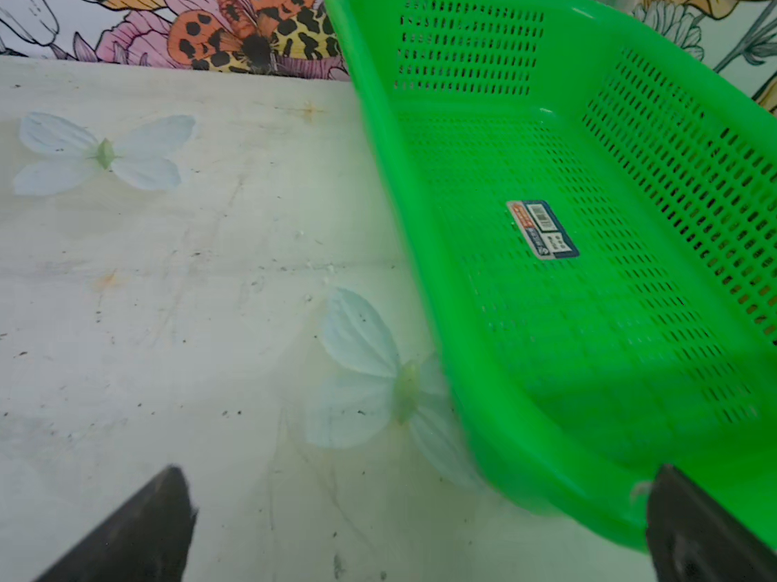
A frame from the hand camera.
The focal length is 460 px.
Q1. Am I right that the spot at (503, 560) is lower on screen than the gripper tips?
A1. yes

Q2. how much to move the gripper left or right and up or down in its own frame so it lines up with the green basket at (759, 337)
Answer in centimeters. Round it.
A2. 21cm right and 9cm down

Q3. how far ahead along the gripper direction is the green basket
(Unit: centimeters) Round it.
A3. 16cm

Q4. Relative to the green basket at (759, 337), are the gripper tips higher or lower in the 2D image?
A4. lower

